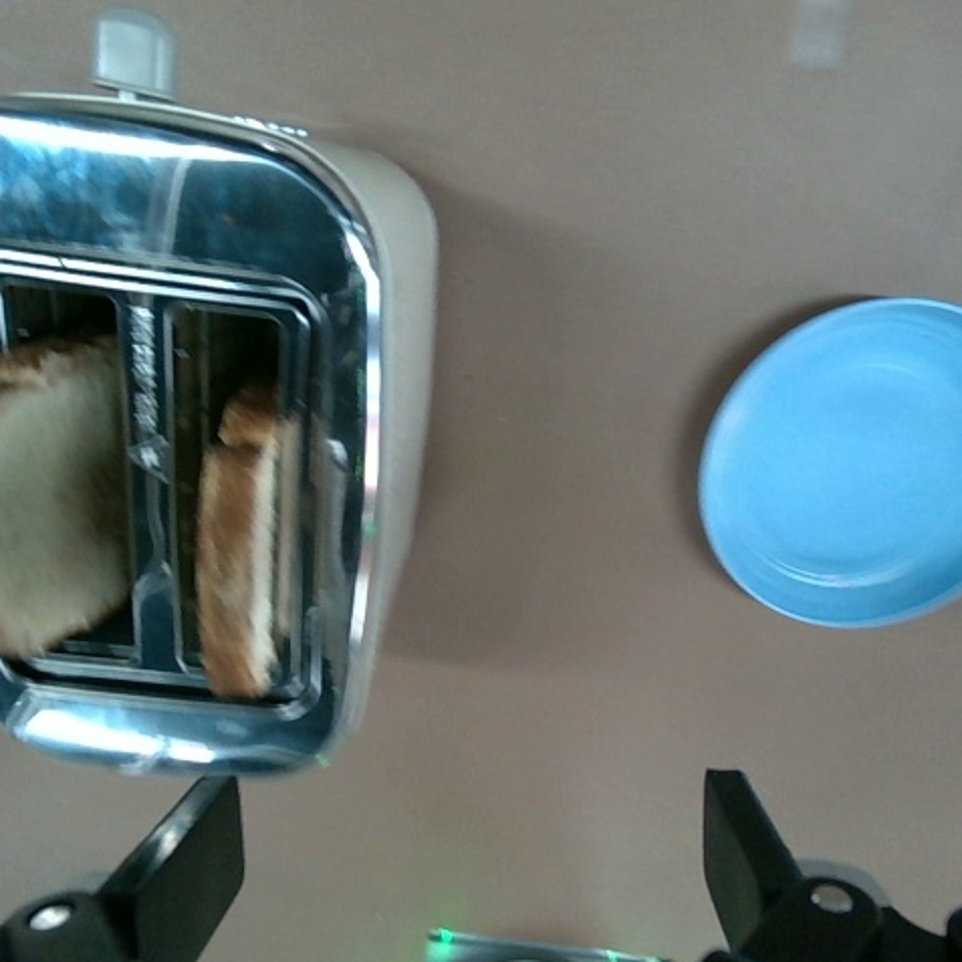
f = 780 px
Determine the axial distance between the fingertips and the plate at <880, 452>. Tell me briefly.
29.6cm from the fingertips.
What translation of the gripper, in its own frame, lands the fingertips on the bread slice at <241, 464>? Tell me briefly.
7.8cm to the left, 6.4cm up and 8.1cm forward from the fingertips.
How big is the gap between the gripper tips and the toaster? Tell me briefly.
Looks like 17.5cm.
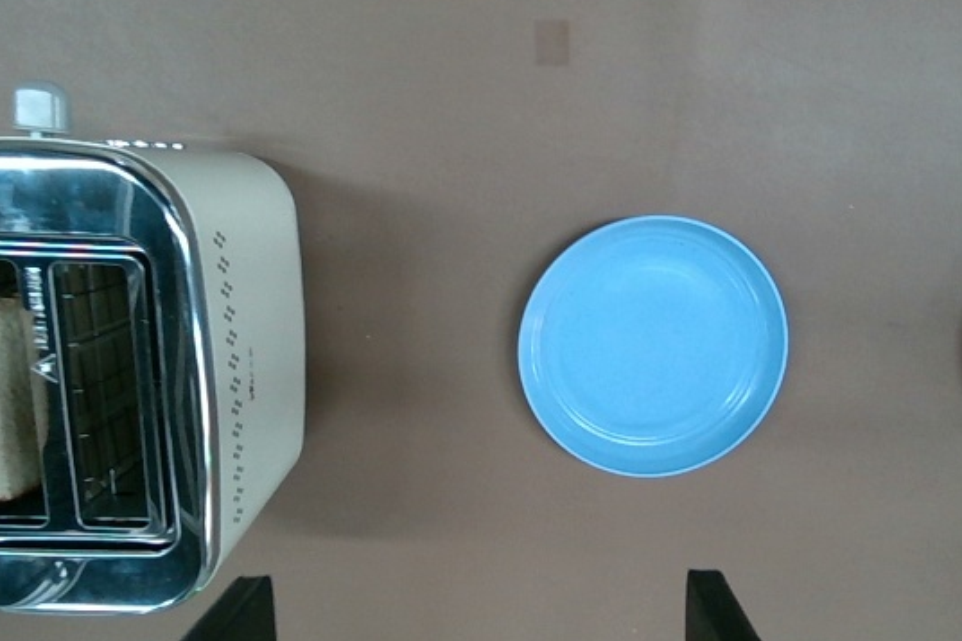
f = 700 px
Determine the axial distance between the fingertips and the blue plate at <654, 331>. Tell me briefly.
36.2cm from the fingertips.
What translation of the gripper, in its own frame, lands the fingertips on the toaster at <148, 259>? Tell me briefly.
17.1cm to the left, 7.9cm up and 17.0cm forward from the fingertips.
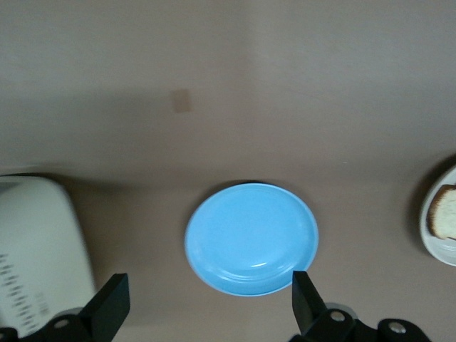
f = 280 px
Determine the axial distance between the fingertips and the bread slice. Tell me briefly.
25.5cm from the fingertips.
